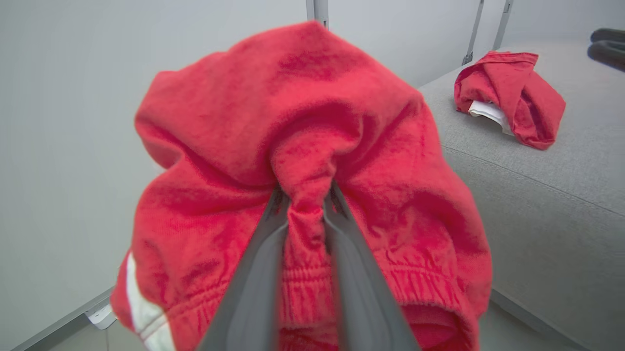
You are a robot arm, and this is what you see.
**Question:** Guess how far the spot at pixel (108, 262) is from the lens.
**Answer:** Roughly 52.6 cm.

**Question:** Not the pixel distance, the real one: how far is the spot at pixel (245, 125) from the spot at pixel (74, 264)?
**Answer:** Roughly 65.9 cm.

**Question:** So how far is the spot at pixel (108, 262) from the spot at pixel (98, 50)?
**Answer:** Roughly 45.5 cm.

